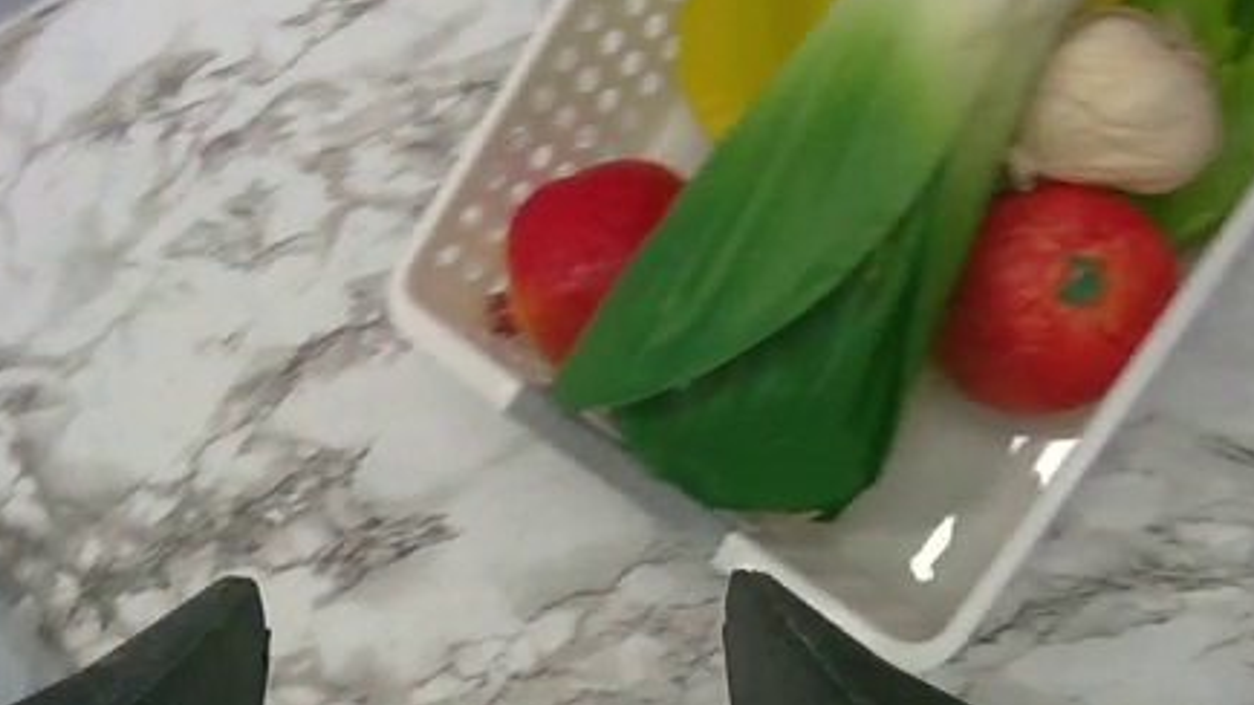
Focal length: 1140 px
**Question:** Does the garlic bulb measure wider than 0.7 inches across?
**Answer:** yes

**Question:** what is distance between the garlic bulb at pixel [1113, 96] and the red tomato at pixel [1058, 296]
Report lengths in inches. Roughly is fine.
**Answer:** roughly 2 inches

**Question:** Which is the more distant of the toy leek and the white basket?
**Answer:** the white basket

